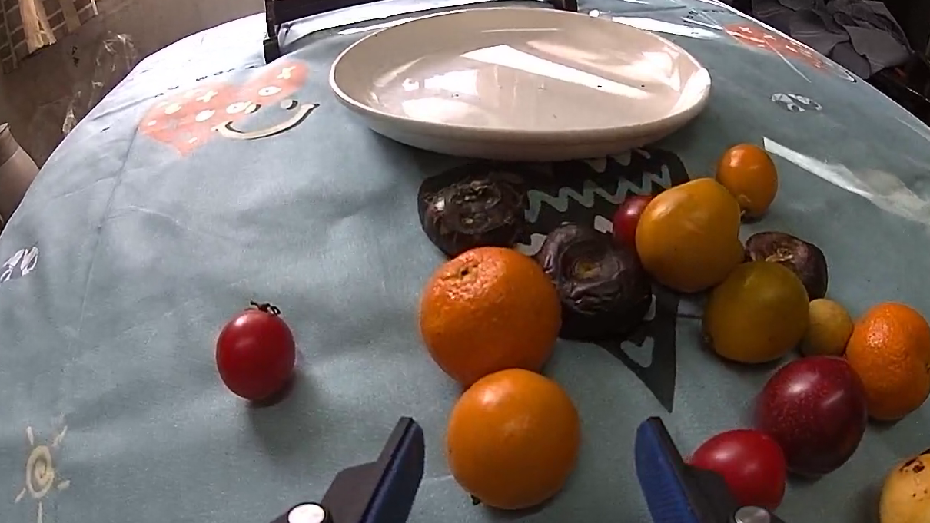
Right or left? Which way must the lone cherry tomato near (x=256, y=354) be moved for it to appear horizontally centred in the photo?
right
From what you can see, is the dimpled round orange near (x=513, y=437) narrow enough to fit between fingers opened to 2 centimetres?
no
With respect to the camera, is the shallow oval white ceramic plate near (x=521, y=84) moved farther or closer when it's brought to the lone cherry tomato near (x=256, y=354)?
closer
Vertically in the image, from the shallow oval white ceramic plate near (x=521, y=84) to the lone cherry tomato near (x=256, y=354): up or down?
down
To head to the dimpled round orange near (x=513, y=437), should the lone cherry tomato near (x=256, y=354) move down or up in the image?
down
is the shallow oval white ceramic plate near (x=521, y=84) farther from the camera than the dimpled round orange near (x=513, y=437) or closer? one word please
farther
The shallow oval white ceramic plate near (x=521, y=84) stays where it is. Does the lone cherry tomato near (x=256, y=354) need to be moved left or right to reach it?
right
